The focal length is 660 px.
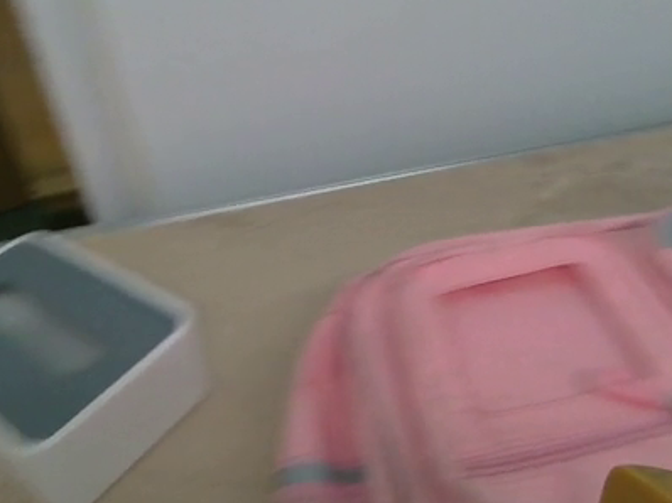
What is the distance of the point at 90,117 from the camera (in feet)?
1.899

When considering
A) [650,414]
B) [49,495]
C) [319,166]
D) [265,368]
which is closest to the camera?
[650,414]

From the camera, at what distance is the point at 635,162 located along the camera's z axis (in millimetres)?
580

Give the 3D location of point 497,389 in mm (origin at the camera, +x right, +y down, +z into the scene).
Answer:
(66, 57, 280)

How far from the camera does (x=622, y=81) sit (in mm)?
671

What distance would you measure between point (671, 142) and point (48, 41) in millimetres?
539

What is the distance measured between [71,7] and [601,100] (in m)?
0.503

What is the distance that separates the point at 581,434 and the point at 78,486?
249 mm

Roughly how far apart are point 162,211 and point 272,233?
0.566 feet

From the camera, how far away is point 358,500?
0.942 feet

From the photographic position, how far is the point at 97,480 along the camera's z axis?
1.130ft

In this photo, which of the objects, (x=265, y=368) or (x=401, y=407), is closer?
(x=401, y=407)

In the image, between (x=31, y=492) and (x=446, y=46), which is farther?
(x=446, y=46)

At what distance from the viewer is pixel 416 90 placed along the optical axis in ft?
2.061

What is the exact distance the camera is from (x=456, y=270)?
1.090 ft

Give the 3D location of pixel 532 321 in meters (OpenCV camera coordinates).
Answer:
(0.087, 0.031, 0.306)

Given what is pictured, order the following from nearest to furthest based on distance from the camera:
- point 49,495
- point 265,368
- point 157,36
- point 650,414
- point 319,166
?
1. point 650,414
2. point 49,495
3. point 265,368
4. point 157,36
5. point 319,166

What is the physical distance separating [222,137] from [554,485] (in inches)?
18.18

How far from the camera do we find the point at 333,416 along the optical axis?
0.317 meters

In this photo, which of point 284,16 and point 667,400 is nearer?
point 667,400

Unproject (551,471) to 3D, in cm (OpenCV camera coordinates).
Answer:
(7.6, 7.9, 24.3)

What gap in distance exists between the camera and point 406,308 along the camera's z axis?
32.1 centimetres

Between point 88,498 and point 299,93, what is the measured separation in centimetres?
39.6
